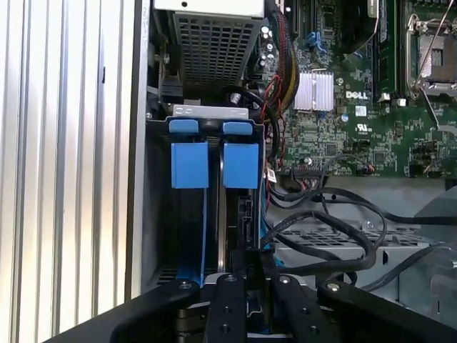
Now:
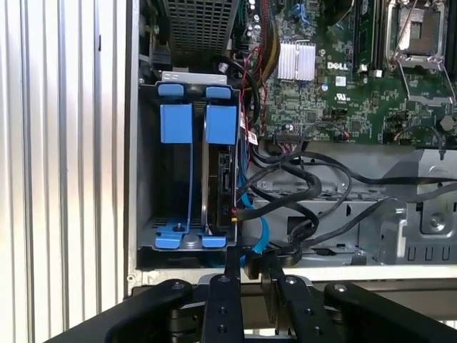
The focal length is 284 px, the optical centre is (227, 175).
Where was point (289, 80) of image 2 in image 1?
[306, 110]
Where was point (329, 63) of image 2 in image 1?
[348, 93]
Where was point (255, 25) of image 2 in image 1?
[268, 54]
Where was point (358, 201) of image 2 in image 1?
[396, 247]
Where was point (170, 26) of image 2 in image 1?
[181, 55]
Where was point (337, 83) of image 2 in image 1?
[357, 113]
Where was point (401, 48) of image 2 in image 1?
[423, 75]
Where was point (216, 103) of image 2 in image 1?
[235, 141]
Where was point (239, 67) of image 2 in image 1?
[257, 98]
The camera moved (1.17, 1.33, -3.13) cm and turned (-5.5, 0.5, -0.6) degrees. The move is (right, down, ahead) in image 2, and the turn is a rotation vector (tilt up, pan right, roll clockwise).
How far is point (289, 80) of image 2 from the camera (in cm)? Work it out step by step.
Match in image 1: (306, 110)
Lens distortion: small
Without the rotation = (306, 110) rotated by (5.5, -0.5, 0.6) degrees = (306, 82)
Shift in x = 306 - 289 = 17 px
Pixels from centre = 306 - 227 = 79 px
Depth = (focal length * move right - pixels from centre * move ahead) / shift = (284 * 1.17 - 79 * (-3.13)) / 17 = (332.28 - (-247.27)) / 17 = 579.55 / 17 = 34.1 cm
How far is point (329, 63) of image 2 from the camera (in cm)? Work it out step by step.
Match in image 1: (348, 93)
Lens distortion: small
Without the rotation = (348, 93) rotated by (5.5, -0.5, 0.6) degrees = (350, 64)
Shift in x = 350 - 329 = 21 px
Pixels from centre = 350 - 227 = 123 px
Depth = (focal length * move right - pixels from centre * move ahead) / shift = (284 * 1.17 - 123 * (-3.13)) / 21 = (332.28 - (-384.99)) / 21 = 717.27 / 21 = 34.2 cm
